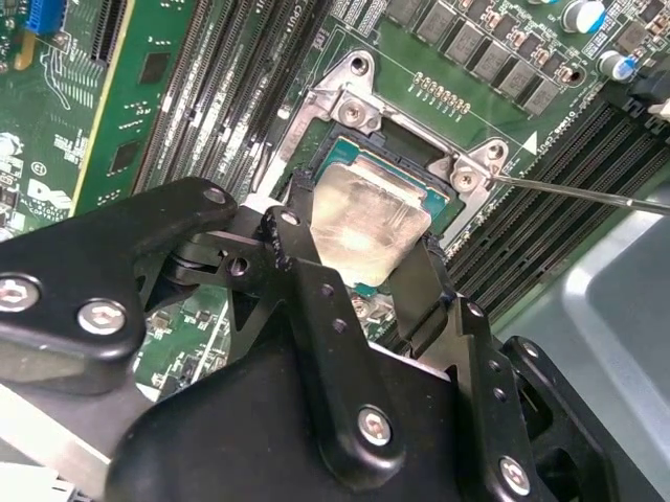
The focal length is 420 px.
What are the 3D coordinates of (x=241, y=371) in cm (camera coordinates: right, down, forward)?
(-1.5, 2.0, 6.8)

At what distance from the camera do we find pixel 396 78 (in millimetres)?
131

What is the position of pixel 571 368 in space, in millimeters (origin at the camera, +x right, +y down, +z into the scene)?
(90, 45, 156)

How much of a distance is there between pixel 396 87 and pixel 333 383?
0.331ft

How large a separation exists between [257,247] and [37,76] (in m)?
0.097

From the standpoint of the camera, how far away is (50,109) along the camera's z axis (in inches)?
5.39

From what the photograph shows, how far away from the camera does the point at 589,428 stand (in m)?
0.091

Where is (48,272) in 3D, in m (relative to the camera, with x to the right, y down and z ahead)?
(-0.043, 0.004, 0.062)

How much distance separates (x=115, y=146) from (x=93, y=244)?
0.060 metres

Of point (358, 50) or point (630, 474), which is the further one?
point (358, 50)

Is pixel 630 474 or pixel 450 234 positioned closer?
pixel 630 474

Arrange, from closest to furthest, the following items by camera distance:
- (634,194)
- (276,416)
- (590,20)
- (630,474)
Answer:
(276,416), (630,474), (590,20), (634,194)

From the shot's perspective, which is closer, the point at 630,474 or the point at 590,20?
the point at 630,474

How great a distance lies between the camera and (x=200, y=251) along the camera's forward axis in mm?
98

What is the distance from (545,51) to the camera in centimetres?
12.6

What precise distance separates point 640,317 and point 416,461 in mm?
121

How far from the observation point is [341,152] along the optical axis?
13.8 cm

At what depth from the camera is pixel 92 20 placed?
12.3cm

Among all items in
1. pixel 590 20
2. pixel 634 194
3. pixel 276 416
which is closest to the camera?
pixel 276 416

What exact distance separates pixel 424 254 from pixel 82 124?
125mm

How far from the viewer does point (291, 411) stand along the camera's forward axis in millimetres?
65

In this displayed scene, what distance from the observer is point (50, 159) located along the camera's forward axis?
0.147m
